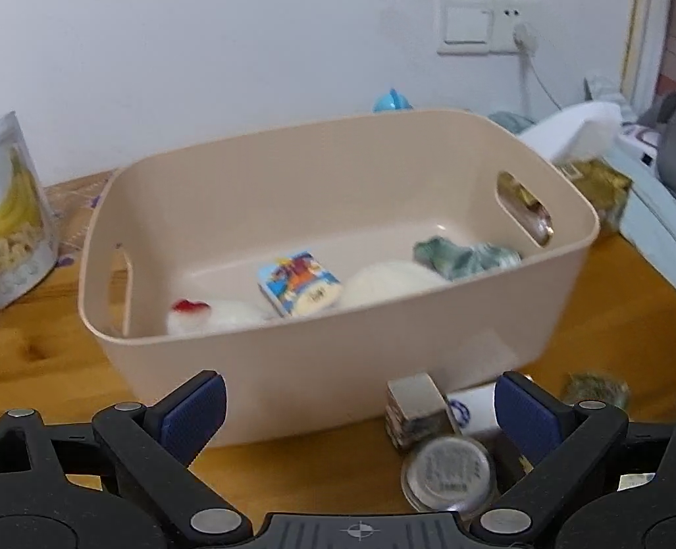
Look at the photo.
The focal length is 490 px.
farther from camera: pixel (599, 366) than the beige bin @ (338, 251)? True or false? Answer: False.
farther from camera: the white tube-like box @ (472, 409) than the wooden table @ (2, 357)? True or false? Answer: False.
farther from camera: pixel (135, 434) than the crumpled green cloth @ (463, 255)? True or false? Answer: False.
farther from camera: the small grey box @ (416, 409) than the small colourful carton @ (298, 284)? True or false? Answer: False.
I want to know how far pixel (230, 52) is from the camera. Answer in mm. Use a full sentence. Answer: Looking through the camera, pixel (230, 52) is about 546 millimetres away.
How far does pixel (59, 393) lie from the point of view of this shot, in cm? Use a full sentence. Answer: The camera is separated from pixel (59, 393) by 31.8 centimetres.
